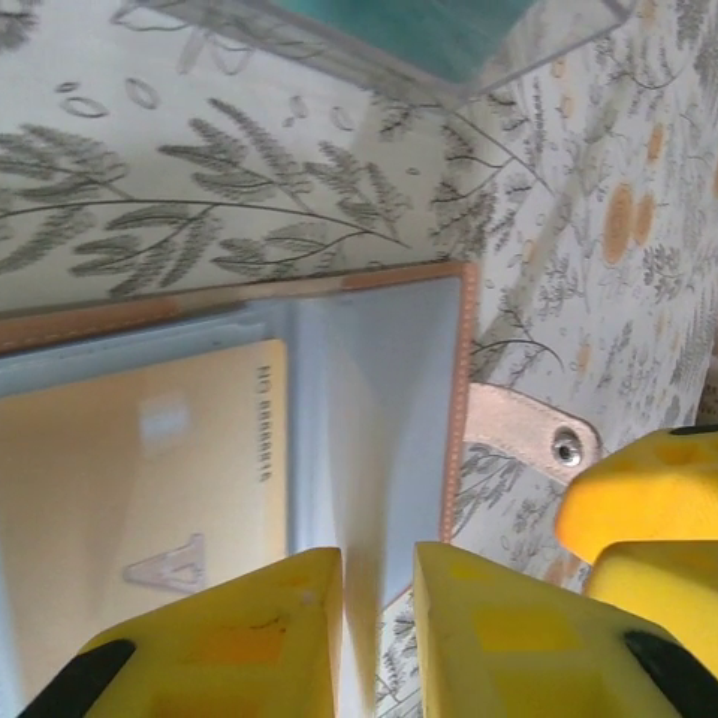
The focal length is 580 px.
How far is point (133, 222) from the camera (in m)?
0.099
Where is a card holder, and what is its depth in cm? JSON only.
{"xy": [374, 355], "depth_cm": 14.8}
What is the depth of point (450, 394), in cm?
18.2
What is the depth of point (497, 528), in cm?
25.0
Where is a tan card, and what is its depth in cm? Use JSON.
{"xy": [139, 482], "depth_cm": 9.9}
